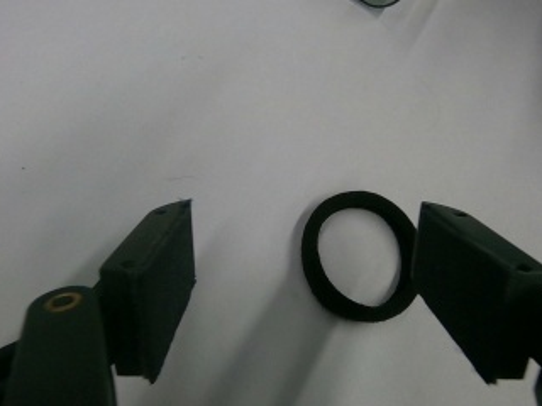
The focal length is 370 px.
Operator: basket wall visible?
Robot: nope
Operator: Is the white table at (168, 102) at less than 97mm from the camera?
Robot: nope
